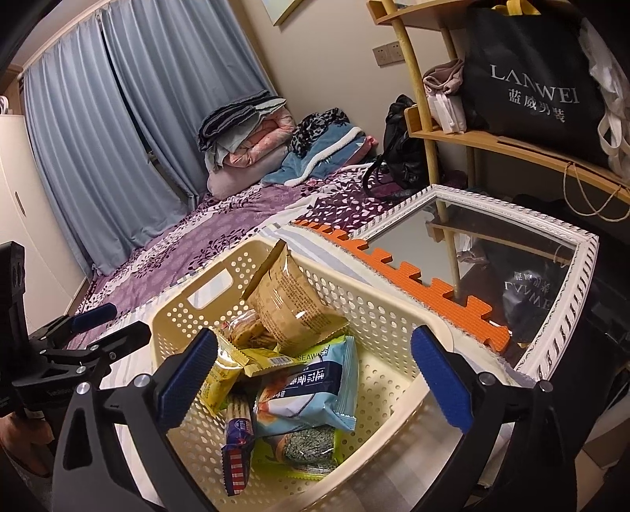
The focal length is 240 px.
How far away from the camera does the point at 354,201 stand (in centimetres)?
76.1

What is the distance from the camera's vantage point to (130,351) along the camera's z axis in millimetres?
120

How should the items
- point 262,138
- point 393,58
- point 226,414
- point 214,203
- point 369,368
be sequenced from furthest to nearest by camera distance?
point 214,203 > point 262,138 > point 393,58 > point 369,368 > point 226,414

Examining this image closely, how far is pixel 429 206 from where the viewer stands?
46.3 cm

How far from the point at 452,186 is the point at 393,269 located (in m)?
0.57

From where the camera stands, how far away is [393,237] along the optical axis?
423mm

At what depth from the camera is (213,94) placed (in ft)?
4.41

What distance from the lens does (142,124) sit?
106.9 centimetres

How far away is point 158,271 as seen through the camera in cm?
93.2

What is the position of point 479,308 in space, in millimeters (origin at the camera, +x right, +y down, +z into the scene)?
(189, 57, 227)

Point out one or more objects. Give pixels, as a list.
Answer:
- framed mirror (512, 275)

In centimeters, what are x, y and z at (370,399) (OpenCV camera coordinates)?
(5.3, 13.3, 19.9)

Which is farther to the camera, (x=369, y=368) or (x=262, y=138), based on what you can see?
(x=262, y=138)

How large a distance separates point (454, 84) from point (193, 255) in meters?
1.04

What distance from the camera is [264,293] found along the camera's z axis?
0.24m

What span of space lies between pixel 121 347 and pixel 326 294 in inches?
7.16

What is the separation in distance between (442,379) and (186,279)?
85.0 centimetres

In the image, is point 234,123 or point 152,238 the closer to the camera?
point 234,123
